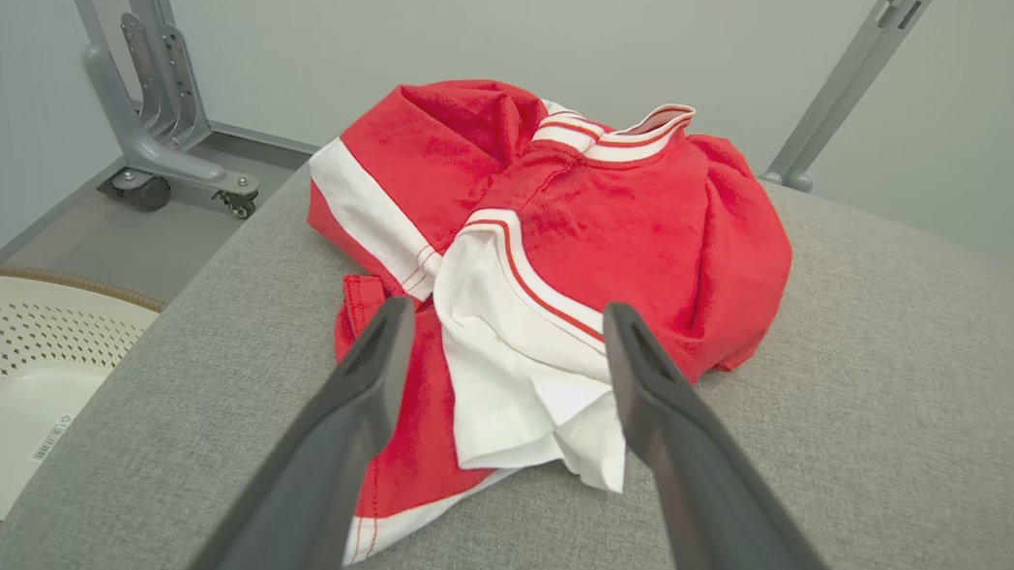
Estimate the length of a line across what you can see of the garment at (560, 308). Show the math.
True size: about 23.1 cm
Edges: (334, 328), (784, 290)
Size in the image = sqrt((784 - 334)^2 + (328 - 290)^2) = 452 px
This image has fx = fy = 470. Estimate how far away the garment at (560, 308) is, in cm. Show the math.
Distance = focal length * true size / size in the image = 470 * 23.1 / 452 = 24.0 cm
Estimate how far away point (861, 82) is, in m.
0.602
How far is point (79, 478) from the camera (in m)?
0.192
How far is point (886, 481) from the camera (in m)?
0.232
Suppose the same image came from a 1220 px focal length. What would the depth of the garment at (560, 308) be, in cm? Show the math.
Distance = focal length * true size / size in the image = 1220 * 23.1 / 452 = 62.3 cm
